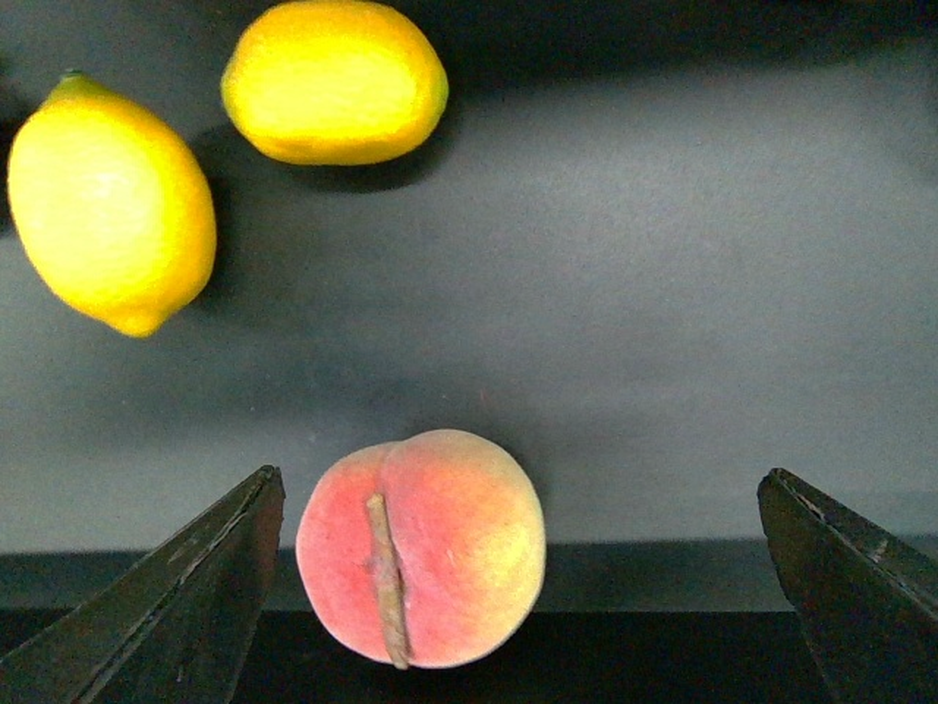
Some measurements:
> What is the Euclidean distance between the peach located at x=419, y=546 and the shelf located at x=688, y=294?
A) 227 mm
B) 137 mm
B)
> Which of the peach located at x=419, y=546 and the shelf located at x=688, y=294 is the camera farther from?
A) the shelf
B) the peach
A)
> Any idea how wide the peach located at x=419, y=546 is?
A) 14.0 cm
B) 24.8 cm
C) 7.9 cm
C)
